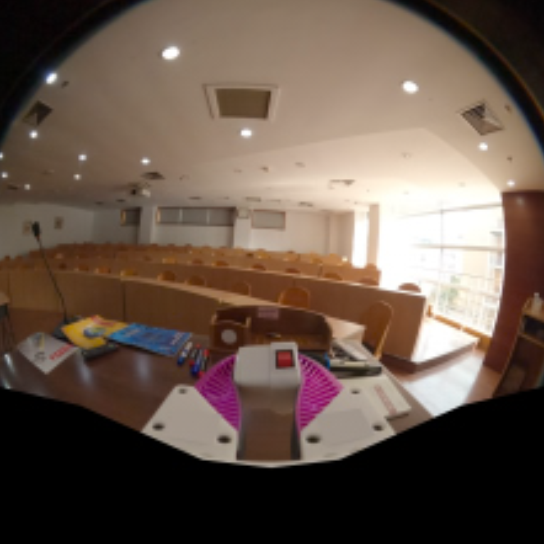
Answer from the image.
Prompt: With the spot at [166, 116] as zero, what's the depth of the spot at [407, 304]? No need to be exact.
Response: 0.8 m

Prompt: Which one's nearer, the spot at [176, 380] or the spot at [279, 116]?
Response: The spot at [176, 380]

Prompt: Distance of the spot at [171, 190] from the lens? No need to be exact.
Response: 4.5 m

Prompt: From this vantage point, how far off is the spot at [385, 141]? No need to be exact.
Response: 1.7 m

Prompt: distance from camera to the spot at [385, 331]? No need to be exact.
Response: 1.8 m

